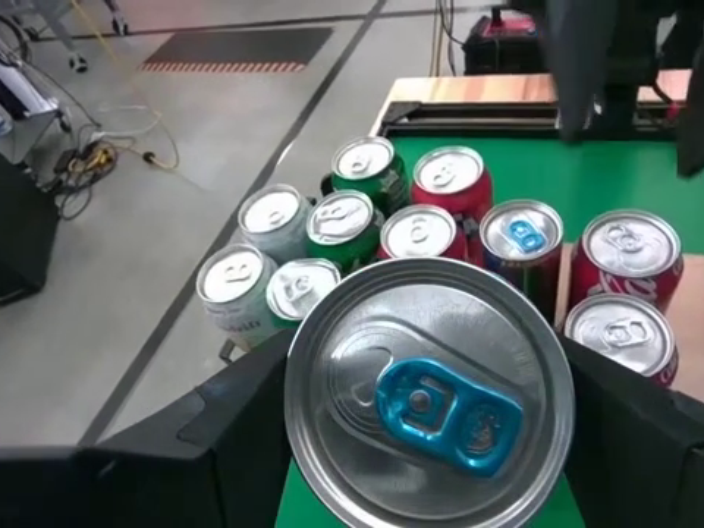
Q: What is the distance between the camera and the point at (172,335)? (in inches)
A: About 72 in.
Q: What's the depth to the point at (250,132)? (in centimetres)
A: It's roughly 259 cm from the lens.
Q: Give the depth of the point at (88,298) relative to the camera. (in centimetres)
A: About 210 cm from the camera.
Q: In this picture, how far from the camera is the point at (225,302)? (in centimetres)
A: I'd estimate 35 cm.
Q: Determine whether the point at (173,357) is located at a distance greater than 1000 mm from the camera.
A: Yes.
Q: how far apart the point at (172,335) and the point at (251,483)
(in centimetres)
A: About 190 cm, straight-line.
